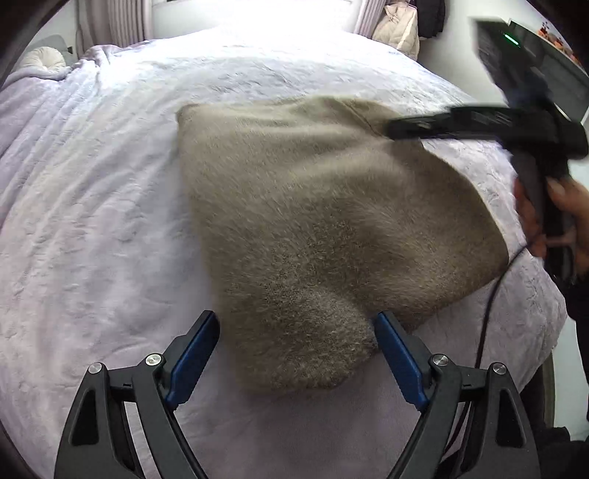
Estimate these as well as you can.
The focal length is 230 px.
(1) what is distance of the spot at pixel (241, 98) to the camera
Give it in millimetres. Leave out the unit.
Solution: 266
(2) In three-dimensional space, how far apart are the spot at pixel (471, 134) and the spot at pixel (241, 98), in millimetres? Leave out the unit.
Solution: 290
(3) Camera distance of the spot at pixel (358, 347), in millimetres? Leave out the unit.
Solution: 104
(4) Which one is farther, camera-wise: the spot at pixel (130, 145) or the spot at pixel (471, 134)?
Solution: spot at pixel (130, 145)
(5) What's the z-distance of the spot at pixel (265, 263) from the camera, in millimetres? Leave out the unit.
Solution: 111
